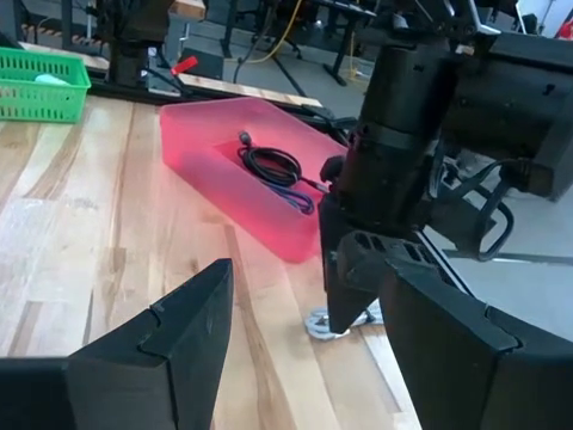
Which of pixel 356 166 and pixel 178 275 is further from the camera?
pixel 178 275

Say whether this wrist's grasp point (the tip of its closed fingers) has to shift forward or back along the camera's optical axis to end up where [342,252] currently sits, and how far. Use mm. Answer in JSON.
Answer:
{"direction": "forward", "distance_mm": 114}

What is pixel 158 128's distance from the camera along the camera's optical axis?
563 mm

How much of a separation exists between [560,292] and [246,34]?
3724 millimetres

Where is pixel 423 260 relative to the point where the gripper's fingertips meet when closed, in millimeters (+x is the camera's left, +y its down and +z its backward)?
(-68, 8, -108)

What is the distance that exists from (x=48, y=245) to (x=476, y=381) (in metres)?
0.357

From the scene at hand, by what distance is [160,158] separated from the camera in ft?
1.637

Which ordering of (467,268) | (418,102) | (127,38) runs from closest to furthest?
(418,102)
(127,38)
(467,268)

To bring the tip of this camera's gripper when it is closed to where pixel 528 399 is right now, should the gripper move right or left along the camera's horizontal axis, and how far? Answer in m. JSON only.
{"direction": "right", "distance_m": 0.025}

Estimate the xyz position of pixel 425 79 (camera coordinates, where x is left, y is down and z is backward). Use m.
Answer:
(-0.083, -0.081, -0.232)

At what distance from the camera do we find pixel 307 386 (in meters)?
0.295

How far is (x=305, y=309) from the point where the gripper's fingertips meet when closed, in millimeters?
259

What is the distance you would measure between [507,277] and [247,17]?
11.727ft

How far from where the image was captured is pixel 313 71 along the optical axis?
4.290m

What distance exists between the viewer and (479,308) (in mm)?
75

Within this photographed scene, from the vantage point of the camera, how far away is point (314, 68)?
4.417 meters

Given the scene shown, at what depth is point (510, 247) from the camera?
239.3 cm

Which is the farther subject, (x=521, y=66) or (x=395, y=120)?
(x=395, y=120)

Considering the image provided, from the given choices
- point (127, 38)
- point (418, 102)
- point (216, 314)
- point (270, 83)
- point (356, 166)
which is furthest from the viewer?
point (270, 83)

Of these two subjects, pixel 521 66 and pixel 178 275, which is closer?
pixel 521 66

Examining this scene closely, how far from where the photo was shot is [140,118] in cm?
57.1

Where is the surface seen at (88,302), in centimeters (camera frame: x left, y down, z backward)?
(15.4, 6.8, -29.8)

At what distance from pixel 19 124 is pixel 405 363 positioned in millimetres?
539

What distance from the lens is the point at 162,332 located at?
65mm

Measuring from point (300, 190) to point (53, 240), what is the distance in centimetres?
29.5

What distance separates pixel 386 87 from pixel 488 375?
8.34 inches

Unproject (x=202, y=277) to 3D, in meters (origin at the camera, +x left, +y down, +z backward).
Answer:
(0.020, 0.015, -0.091)
